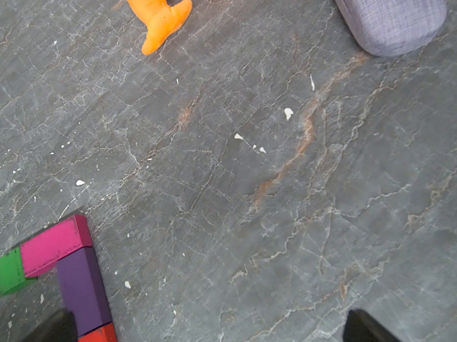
- In which direction and by how much should the end effector translate sideways to align with the magenta-pink rectangular block at <65, 237>? A rough figure will do. Use a full sentence.
- Relative to the jaws, the side-to-side position of the magenta-pink rectangular block at <65, 237> is 13 cm left.
- Find the left/right offset of the purple block at <82, 288> relative to the tips of the gripper. A rough figure will do. Use a full sentence.
- The lateral offset of the purple block at <82, 288> from the gripper fingertips is 11 cm left.
- How far forward along the tool axis does the magenta-pink rectangular block at <65, 237> sit relative to the gripper's fingertips? A rough figure will do. Use a full sentence.
- The forward offset of the magenta-pink rectangular block at <65, 237> from the gripper's fingertips along the approach axis is 13 cm.
